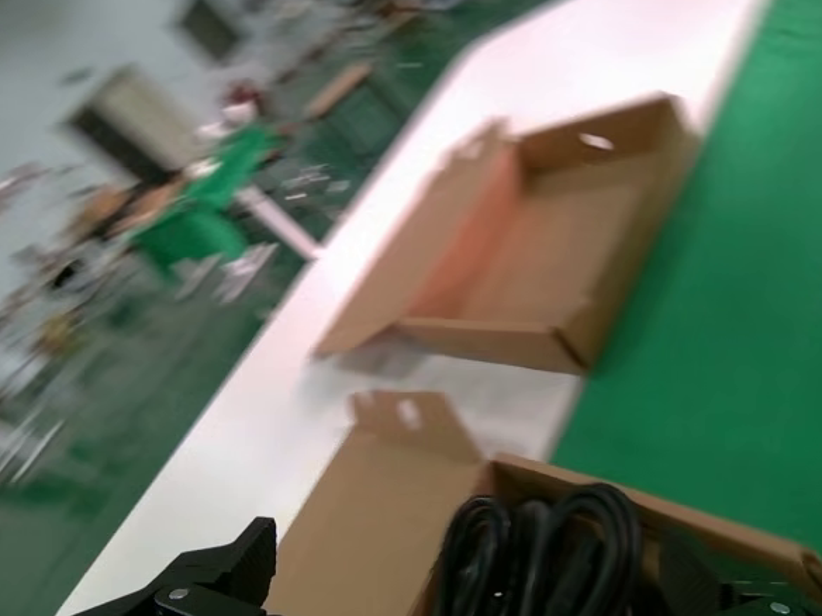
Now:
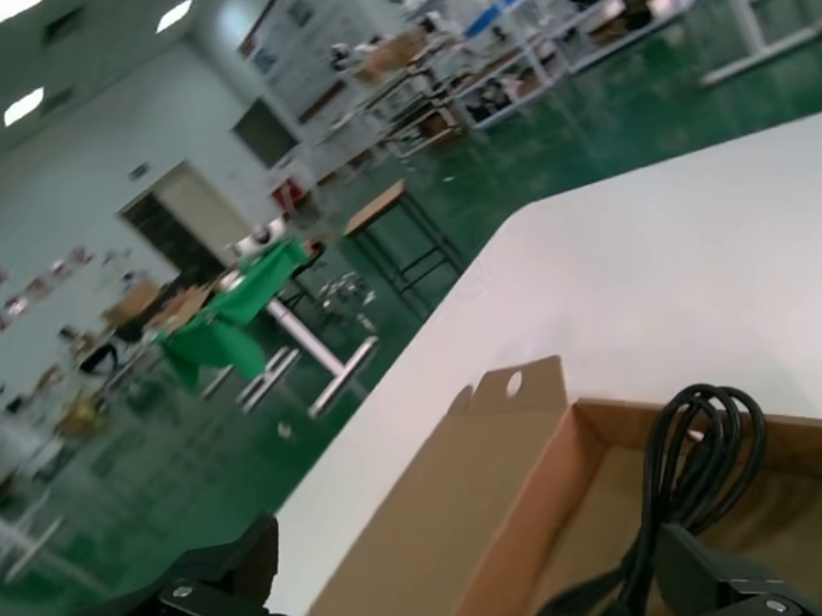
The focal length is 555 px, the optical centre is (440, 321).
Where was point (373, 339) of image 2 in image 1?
hidden
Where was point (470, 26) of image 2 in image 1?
out of view
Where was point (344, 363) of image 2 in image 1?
[320, 244]
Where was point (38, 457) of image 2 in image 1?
[24, 374]
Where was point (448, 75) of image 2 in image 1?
out of view
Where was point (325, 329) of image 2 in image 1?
[297, 224]
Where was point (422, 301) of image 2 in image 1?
hidden
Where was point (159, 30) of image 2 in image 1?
out of view
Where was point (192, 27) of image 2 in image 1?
out of view
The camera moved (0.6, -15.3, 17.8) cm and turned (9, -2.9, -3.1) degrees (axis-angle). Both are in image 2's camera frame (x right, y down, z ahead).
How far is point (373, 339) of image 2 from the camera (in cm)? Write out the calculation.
In image 1: hidden, so can't triangulate
Estimated depth ≈ 281.4 cm
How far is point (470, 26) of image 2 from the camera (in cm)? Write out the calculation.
In image 1: out of view, so can't triangulate
Estimated depth ≈ 379.9 cm
